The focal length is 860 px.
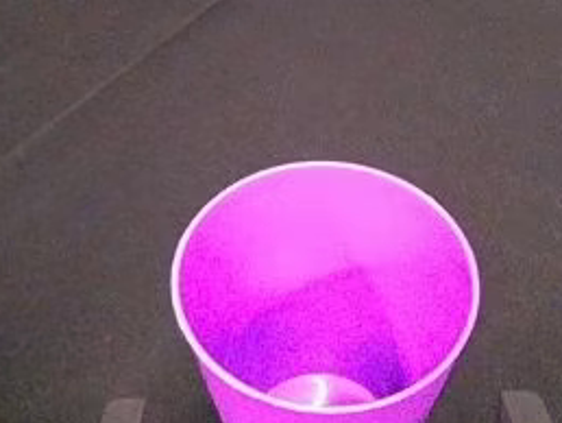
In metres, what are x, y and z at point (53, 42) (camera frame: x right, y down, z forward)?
(-0.097, -0.072, 0.361)

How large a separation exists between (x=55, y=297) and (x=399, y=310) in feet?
0.387

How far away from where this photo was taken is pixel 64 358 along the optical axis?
26.4 centimetres

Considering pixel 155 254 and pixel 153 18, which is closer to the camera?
pixel 155 254

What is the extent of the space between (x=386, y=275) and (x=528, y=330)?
0.074 metres

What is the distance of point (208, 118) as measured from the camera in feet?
1.081

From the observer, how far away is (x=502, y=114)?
0.328 meters

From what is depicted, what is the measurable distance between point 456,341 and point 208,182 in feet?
0.494

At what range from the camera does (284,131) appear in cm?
32.4

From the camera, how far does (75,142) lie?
323mm

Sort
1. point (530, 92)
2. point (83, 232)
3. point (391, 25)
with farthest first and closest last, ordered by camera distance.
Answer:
point (391, 25) → point (530, 92) → point (83, 232)

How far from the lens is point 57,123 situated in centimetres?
33.0

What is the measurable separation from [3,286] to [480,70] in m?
0.199

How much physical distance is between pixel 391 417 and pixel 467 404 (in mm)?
92

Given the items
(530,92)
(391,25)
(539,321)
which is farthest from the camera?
(391,25)

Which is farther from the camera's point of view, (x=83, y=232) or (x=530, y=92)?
(x=530, y=92)

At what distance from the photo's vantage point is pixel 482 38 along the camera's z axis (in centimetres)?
35.7

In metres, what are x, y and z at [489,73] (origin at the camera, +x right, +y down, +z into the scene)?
(0.083, -0.056, 0.343)

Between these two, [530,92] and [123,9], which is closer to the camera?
[530,92]

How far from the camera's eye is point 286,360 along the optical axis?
0.248 m

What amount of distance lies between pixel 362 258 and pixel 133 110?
15.0cm

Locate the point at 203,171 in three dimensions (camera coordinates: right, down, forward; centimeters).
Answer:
(-2.8, -1.5, 31.2)

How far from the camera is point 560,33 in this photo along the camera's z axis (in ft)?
1.173
